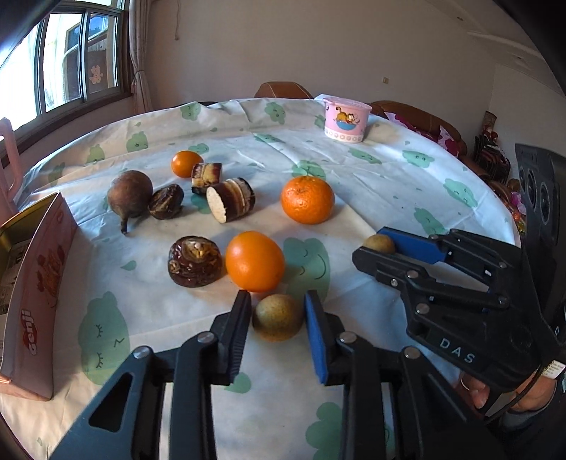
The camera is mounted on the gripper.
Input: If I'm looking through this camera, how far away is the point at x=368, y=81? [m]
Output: About 1.941 meters.
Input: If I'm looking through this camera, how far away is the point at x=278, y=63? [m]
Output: About 1.757 meters.
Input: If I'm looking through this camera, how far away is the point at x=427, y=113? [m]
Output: About 2.036 meters.
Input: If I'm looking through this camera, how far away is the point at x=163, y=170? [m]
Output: About 0.251 meters.
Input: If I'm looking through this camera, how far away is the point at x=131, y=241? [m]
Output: About 0.157 meters.
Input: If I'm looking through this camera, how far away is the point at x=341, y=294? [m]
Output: About 0.134 meters.
